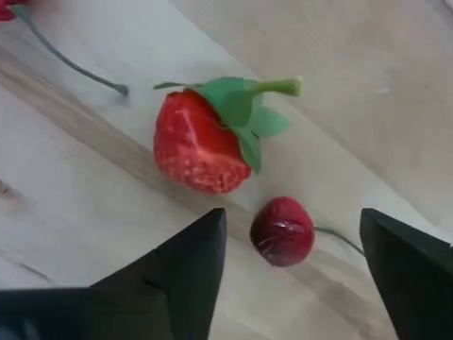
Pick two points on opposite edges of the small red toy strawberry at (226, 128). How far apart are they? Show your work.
Actual size ~ 3.2 cm
Edge pixels: (224, 193), (228, 78)
Apparent size = sqrt((228 - 224)**2 + (193 - 78)**2) = 115 px
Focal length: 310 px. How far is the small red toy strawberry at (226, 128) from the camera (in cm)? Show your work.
Distance from the camera = focal length * actual size / apparent size = 310 * 3.2 / 115 = 8.6 cm
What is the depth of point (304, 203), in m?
0.118
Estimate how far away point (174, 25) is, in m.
0.096
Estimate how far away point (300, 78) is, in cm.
10.2
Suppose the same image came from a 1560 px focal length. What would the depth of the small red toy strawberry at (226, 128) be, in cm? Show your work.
Distance from the camera = focal length * actual size / apparent size = 1560 * 3.2 / 115 = 43.4 cm
